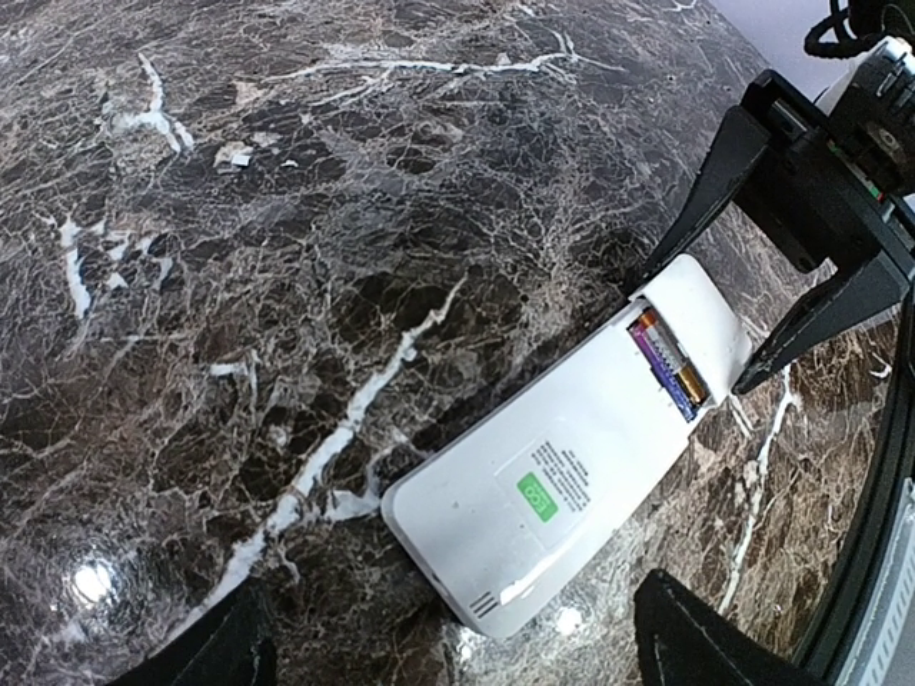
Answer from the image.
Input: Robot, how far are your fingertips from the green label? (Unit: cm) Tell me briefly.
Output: 5.1 centimetres from the fingertips.
